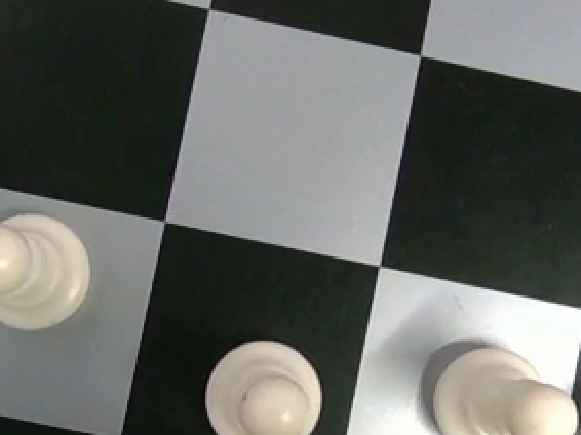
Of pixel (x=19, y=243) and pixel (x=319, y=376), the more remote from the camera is pixel (x=319, y=376).
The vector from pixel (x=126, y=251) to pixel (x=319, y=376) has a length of 3cm.
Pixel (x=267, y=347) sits 11cm from the camera.
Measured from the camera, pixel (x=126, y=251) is 11cm away.
